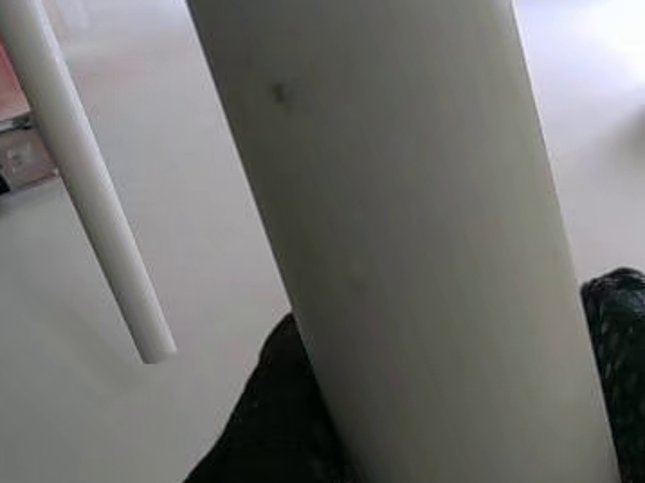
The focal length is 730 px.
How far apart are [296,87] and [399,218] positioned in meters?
0.014

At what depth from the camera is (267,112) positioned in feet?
0.208

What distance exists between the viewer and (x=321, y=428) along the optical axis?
0.227 feet

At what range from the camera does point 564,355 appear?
6.4 cm

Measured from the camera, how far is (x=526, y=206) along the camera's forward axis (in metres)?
0.064

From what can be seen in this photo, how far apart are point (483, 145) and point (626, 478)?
0.035 meters

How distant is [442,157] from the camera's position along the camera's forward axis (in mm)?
60

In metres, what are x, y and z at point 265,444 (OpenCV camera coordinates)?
(-0.005, 0.018, 0.066)

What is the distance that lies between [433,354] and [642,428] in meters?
0.022

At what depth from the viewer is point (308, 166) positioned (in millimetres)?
62

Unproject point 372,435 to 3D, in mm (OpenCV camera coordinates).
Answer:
(5, 18, 66)

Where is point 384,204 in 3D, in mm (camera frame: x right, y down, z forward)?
(5, -3, 61)

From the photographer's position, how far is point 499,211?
2.44 inches

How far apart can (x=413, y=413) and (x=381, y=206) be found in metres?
0.019

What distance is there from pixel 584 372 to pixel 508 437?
1.0 cm

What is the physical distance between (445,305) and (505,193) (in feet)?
0.036

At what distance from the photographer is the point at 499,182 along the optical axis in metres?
0.062

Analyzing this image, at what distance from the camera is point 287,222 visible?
0.215 ft
